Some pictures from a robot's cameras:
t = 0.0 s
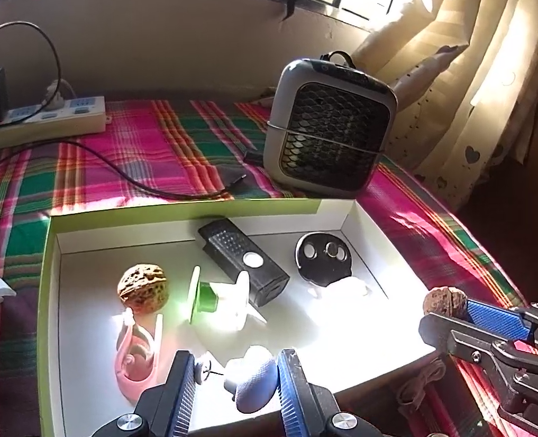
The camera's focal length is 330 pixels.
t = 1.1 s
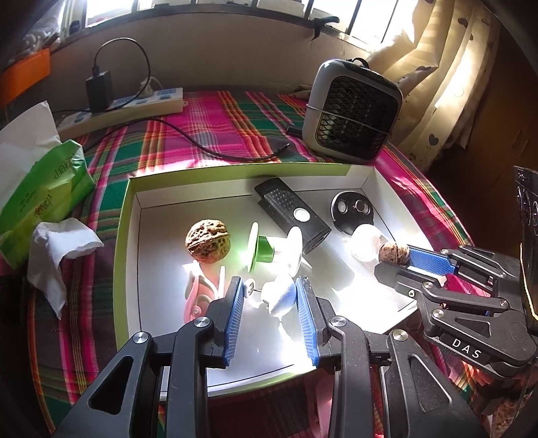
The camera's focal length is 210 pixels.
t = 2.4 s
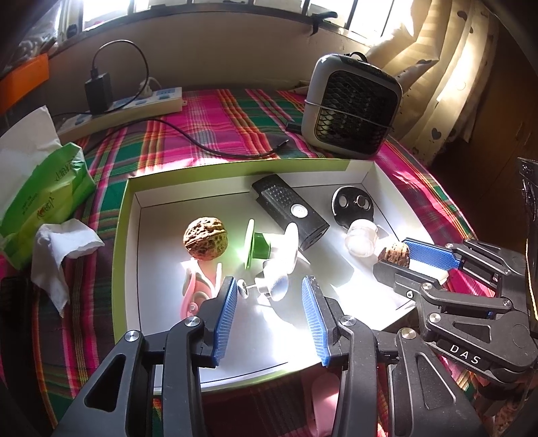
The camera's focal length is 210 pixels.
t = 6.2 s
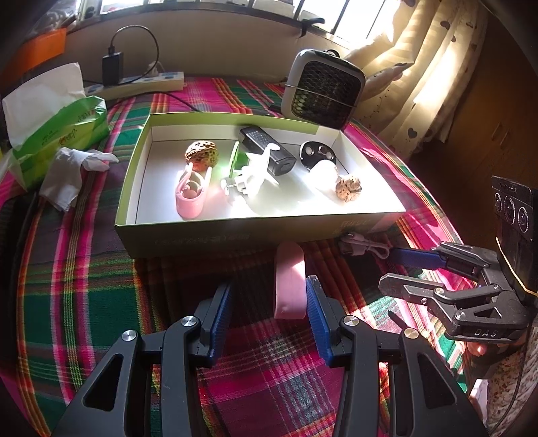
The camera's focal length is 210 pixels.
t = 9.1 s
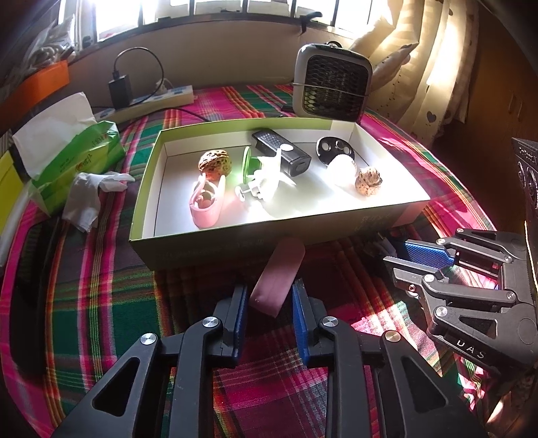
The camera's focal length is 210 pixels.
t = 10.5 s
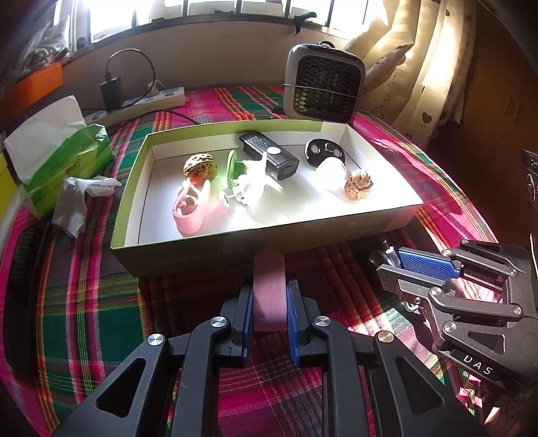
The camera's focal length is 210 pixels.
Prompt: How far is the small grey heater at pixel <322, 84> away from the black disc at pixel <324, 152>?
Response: about 127mm

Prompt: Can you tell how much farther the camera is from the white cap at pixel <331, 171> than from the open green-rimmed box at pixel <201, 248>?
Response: about 72mm

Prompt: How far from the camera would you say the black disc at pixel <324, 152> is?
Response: about 205mm

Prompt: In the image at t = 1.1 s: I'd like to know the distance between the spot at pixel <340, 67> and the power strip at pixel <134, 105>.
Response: about 300mm

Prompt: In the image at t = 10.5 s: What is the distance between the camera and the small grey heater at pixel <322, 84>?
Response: about 233mm

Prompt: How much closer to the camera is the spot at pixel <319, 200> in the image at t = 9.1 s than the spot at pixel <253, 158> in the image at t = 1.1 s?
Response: 38mm

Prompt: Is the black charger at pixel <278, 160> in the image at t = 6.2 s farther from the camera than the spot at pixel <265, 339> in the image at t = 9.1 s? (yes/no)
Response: yes

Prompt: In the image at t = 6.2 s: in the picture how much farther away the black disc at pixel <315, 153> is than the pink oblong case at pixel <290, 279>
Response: about 104mm

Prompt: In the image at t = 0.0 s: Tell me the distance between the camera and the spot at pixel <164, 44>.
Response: about 475mm

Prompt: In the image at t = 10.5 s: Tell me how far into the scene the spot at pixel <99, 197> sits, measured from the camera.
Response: about 163mm

